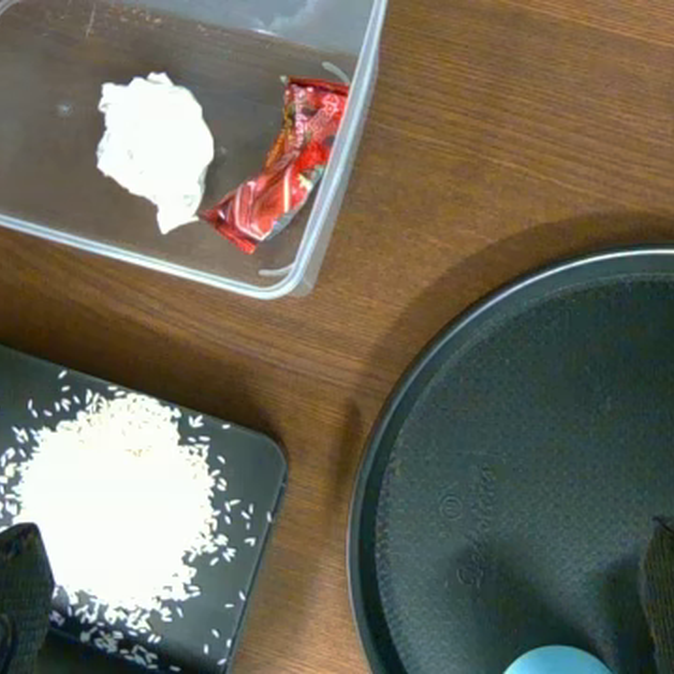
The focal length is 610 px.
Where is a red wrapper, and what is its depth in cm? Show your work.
Position in the image: (255, 212)
Endpoints: (232, 241), (333, 83)
Span in pixels = √((333 - 232)² + (241 - 83)²) = 188 px
Actual span ≈ 11.6 cm
Distance from the camera = focal length × actual span / span in pixels = 610 × 11.6 / 188 = 37.6 cm
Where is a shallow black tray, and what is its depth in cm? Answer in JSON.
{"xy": [658, 384], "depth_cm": 36.7}
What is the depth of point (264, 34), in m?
0.412
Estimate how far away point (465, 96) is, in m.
0.397
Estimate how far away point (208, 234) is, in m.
0.408
